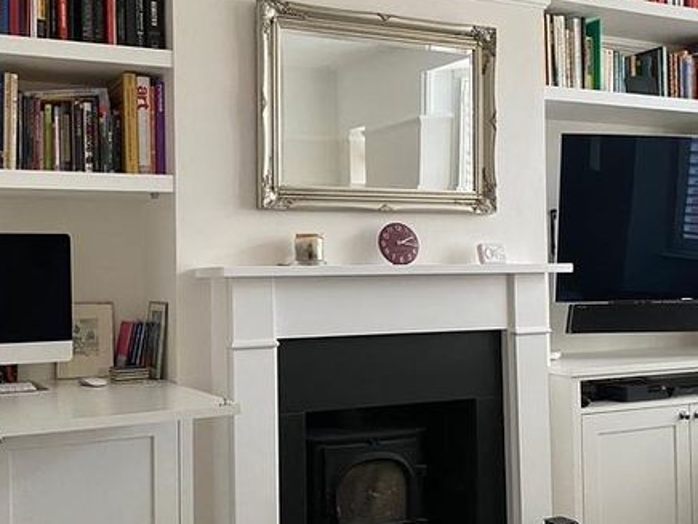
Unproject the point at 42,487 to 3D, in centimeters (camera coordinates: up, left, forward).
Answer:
(-63, 86, 252)

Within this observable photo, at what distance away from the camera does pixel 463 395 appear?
10.8ft

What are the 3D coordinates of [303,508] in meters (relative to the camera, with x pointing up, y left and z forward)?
(-0.80, 0.15, 2.99)

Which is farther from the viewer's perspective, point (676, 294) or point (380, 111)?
point (676, 294)

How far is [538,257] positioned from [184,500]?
1.63 meters

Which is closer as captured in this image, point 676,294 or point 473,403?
point 473,403

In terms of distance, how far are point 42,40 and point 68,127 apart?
10.9 inches

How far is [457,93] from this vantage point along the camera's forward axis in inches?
133

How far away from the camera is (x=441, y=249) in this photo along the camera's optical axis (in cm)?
335

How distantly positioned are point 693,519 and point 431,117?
1.97 metres

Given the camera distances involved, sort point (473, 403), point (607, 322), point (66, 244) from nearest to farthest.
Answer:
point (66, 244) < point (473, 403) < point (607, 322)

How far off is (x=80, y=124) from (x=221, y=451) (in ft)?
3.68

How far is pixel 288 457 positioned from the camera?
9.72 feet

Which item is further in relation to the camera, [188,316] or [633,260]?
[633,260]

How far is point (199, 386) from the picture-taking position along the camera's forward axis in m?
2.90

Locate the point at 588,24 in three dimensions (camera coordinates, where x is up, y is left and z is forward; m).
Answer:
(0.99, -0.99, 3.90)

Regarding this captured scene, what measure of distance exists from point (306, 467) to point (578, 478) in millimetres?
1111

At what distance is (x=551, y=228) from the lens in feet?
12.9

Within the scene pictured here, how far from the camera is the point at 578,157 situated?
3831mm

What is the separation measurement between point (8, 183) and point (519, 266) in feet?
5.76

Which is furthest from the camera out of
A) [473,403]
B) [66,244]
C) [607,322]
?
[607,322]

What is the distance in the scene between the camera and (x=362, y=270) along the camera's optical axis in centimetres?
296

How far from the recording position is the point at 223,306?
112 inches
